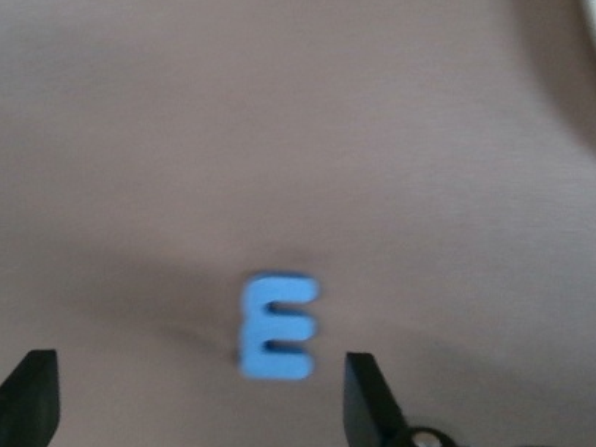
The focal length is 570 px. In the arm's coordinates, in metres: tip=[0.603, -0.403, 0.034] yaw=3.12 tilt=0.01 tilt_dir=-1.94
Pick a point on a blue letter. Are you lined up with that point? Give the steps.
Blue letter: pixel (268, 324)
Spot straight below the gripper: (207, 341)
Error right in the picture ≈ 0.022 m
Error up in the picture ≈ 0.007 m
Picture right, in the arm's axes = (cos(yaw), sin(yaw)) = (cos(3.12), sin(3.12)) = (-1.000, 0.022)
Picture up, in the arm's axes = (-sin(yaw), cos(yaw)) = (-0.022, -1.000)
Move = error right × picture right + error up × picture up = 0.022 × (-1.000, 0.022) + 0.007 × (-0.022, -1.000) = (-0.022, -0.007) m
Goal = tip + move = (0.603, -0.403) + (-0.022, -0.007) = (0.581, -0.410) m
Length of the move = √((-0.022)² + (-0.007)²) = 0.023 m
Lined up (within 0.02 m)? 0.023 ≥ 0.02, so no
